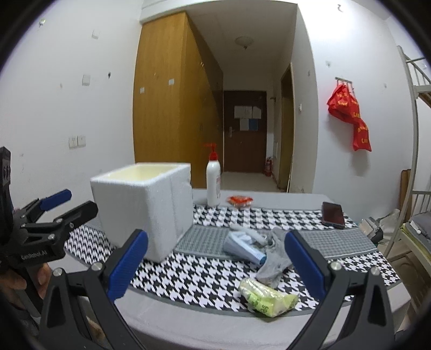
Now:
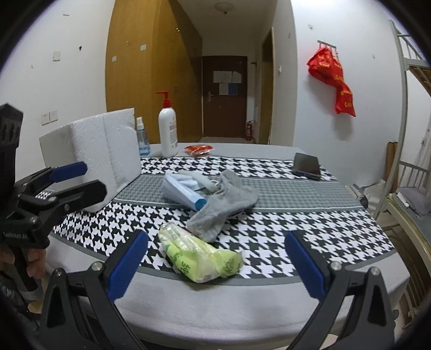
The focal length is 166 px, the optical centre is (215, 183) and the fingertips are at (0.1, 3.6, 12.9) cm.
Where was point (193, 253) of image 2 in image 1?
[270, 299]
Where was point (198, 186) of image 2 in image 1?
[251, 240]
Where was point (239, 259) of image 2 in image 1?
[297, 299]
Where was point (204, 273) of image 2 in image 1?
[277, 310]
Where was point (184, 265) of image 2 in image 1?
[264, 306]
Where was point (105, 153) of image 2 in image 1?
[170, 210]
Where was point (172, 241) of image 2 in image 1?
[252, 291]
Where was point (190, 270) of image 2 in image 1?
[268, 310]
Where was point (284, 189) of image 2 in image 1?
[317, 240]
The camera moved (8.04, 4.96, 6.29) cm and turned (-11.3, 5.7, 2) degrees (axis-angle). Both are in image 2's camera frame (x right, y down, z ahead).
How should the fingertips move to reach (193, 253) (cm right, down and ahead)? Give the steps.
Same point in image 1: (270, 299)
Lens distortion: too large to triangulate
Depth by eye: about 14.1 cm
Right of the camera: about -2.1 cm
Down from the camera: about 6.5 cm
Offset = (right, down, depth) - fingertips = (-2.1, 6.5, 14.1) - (0.1, 3.6, 12.9) = (-2.2, 2.9, 1.2) cm
Between the fingers? no
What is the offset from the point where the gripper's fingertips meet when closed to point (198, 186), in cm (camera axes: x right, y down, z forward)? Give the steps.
Same point in image 1: (251, 240)
Lens distortion: too large to triangulate
Depth by eye: about 31.0 cm
Right of the camera = (x - centre x) * depth / focal length = (198 - 215) * 31.0 / 166 = -3.2 cm
Down from the camera = (y - centre y) * depth / focal length = (186 - 183) * 31.0 / 166 = 0.6 cm
Offset = (right, down, depth) - fingertips = (-3.2, 0.6, 31.0) - (0.1, 3.6, 12.9) = (-3.3, -3.0, 18.1) cm
Between the fingers? no
